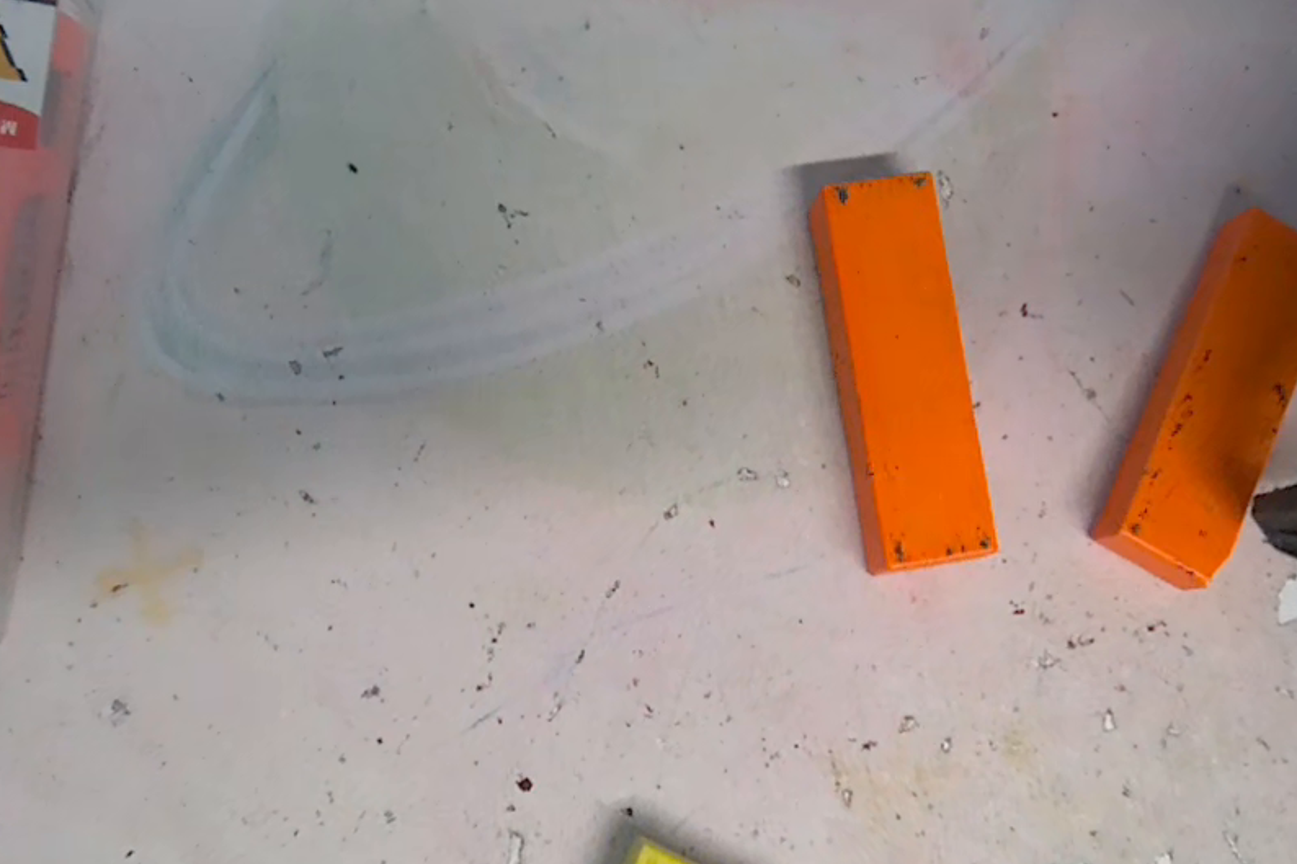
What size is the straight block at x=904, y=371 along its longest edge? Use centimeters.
8.9 centimeters, roughly.
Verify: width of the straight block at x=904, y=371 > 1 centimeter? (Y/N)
Y
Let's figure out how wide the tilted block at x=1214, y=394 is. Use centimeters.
3.3 centimeters or so.
